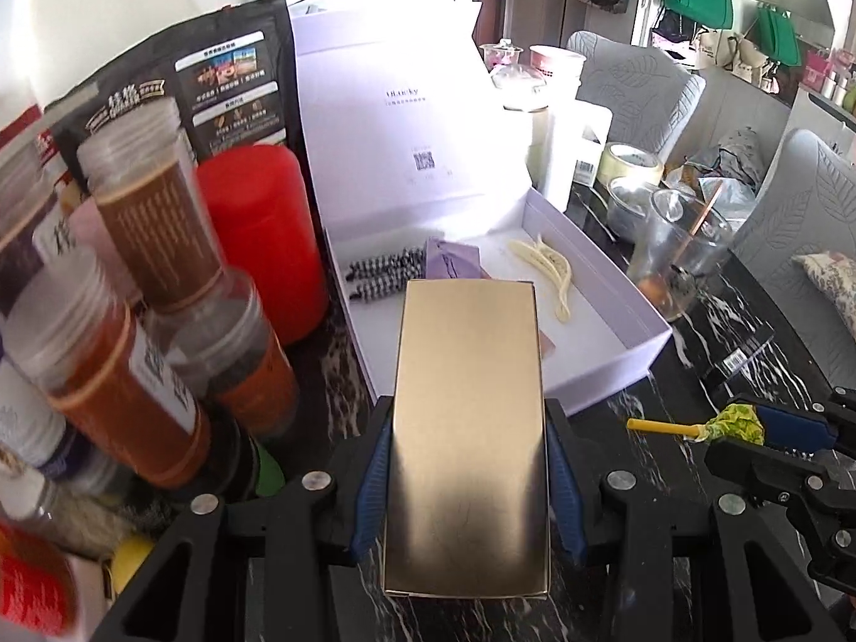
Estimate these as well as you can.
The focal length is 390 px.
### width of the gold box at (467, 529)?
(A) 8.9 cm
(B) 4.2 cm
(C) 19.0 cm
B

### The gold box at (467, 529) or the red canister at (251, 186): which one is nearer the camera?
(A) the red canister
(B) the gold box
B

